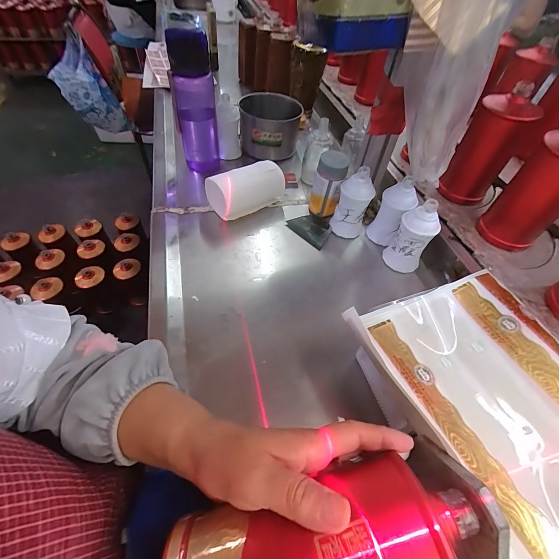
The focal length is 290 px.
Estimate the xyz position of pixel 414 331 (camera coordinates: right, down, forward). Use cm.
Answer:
(16.1, 6.2, 34.8)

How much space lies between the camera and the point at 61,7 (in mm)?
1874

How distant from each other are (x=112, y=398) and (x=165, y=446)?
0.196 feet

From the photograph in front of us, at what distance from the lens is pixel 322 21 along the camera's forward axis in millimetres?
320

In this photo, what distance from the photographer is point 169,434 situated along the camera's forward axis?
0.217m

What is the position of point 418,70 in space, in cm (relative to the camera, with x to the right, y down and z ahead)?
(16.9, -25.4, 35.6)

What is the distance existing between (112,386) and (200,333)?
148 mm

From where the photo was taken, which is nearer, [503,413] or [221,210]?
[503,413]

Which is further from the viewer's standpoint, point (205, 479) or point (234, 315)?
point (234, 315)

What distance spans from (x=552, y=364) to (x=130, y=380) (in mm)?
444

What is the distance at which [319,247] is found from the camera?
50.3 cm

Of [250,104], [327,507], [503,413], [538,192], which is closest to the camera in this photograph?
[327,507]

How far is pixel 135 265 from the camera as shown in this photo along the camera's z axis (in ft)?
3.171

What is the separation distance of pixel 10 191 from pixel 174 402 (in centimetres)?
186.8

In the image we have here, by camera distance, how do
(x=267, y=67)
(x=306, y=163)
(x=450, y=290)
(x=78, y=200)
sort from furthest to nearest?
(x=78, y=200), (x=267, y=67), (x=306, y=163), (x=450, y=290)

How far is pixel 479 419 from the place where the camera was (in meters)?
0.300

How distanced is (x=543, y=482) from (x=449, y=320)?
166 millimetres

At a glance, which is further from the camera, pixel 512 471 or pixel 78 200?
pixel 78 200

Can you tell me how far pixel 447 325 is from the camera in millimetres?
355

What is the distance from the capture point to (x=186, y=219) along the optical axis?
1.712 ft

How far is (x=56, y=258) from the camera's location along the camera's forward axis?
0.966 m

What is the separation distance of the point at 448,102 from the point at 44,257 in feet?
3.738

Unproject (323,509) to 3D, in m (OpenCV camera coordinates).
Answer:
(0.025, 0.129, 0.165)
